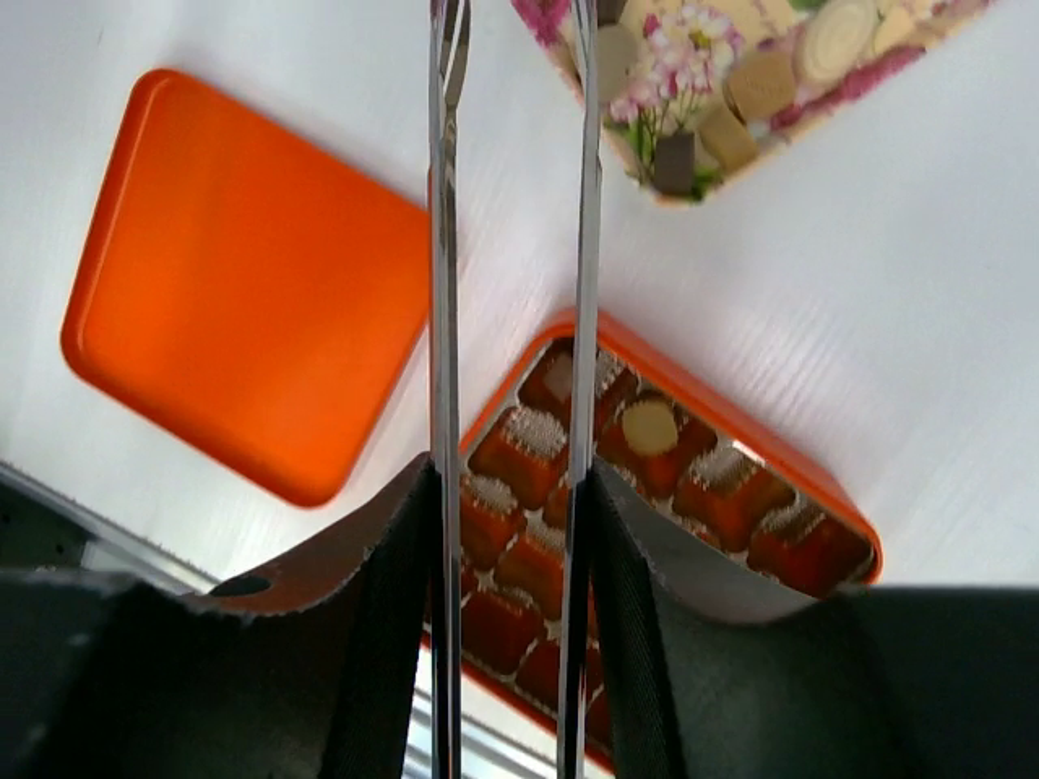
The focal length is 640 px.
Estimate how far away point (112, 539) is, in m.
0.409
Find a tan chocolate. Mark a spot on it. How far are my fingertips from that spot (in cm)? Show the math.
Where the fingertips would meet: pixel (509, 465), depth ≈ 14.9 cm
Tan chocolate: pixel (758, 85), depth ≈ 26.9 cm
Ahead = object depth − fingertip depth = 26.9 − 14.9 = 12.0 cm
Right of the fingertips ≈ 10.4 cm
Down from the fingertips ≈ -14.8 cm
Total distance = √(ahead² + right² + down²) = √(12.0² + 10.4² + (-14.8)²) = 21.7 cm
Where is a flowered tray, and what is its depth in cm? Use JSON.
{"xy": [690, 44], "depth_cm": 27.6}
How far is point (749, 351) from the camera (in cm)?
31.1
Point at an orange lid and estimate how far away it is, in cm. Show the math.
Position in the image: (250, 301)
Edge pixels: (96, 206), (396, 378)
Size in pixels = √((396 − 96)² + (378 − 206)²) = 346 px
Actual size ≈ 19.0 cm
Depth = focal length × actual size ÷ size in pixels = 640 × 19.0 ÷ 346 = 35.1 cm
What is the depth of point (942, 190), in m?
0.278
